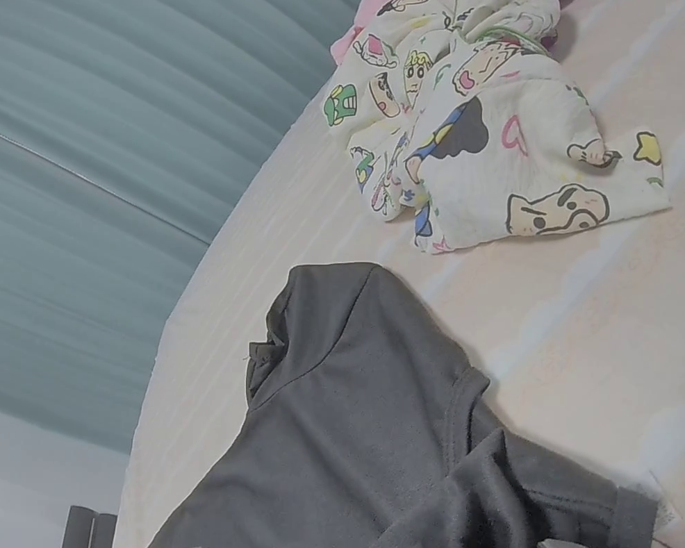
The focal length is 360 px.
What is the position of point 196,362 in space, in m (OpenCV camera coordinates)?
(-0.269, 0.151, 0.626)

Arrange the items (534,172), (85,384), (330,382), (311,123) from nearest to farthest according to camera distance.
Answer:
1. (534,172)
2. (330,382)
3. (311,123)
4. (85,384)

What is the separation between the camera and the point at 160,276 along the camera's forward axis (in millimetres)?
1741

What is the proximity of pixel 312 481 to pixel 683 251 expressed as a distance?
0.232 m

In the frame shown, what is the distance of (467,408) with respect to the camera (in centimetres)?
13.7

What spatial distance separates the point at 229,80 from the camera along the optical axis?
1.471 metres

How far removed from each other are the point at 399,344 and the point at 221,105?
5.284ft

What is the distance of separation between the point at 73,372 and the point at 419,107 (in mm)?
2355

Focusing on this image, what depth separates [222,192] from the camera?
1.652 metres

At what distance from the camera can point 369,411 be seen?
196 mm

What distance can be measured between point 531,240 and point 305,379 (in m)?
0.186

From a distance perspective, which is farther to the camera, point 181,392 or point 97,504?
point 97,504

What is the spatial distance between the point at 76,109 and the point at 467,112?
1.787 metres

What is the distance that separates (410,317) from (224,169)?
1603 mm

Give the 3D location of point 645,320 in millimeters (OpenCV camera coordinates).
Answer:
(115, 11, 112)

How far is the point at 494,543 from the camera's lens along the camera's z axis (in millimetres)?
89

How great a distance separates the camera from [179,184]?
5.224 ft

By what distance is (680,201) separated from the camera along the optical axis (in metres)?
0.124

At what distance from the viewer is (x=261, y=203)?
2.838 ft

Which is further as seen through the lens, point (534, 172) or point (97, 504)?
point (97, 504)

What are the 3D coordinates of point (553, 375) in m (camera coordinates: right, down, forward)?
(0.088, 0.038, 0.131)

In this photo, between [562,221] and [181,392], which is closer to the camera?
[562,221]

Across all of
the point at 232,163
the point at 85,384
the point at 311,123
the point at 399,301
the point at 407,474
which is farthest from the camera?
the point at 85,384
